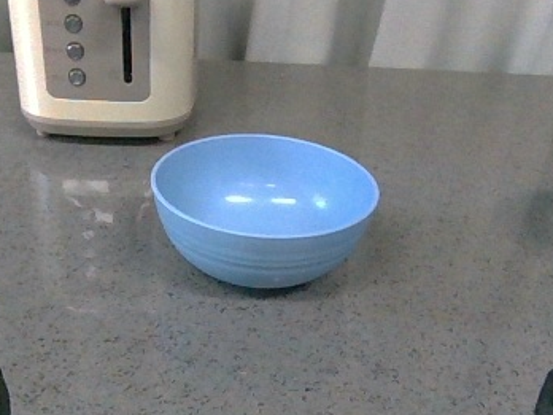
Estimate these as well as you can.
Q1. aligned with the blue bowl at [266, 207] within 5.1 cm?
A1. no

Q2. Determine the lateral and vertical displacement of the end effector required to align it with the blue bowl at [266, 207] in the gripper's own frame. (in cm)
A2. right: 3.3 and down: 12.2

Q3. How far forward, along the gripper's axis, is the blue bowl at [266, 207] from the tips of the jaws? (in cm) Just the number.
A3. 32.7

